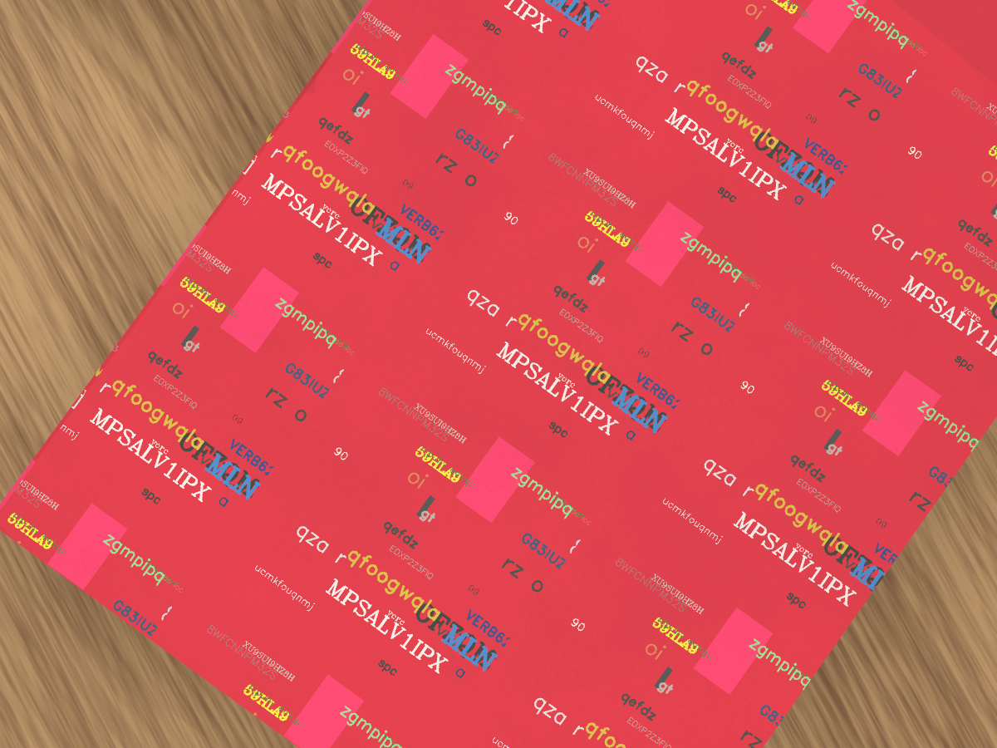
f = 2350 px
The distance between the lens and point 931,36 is 51.6 cm.
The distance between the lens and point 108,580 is 50.9 cm.
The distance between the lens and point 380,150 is 51.5 cm.
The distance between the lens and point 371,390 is 51.2 cm.
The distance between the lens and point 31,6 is 53.9 cm.
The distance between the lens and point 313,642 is 50.8 cm.
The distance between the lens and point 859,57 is 51.6 cm.
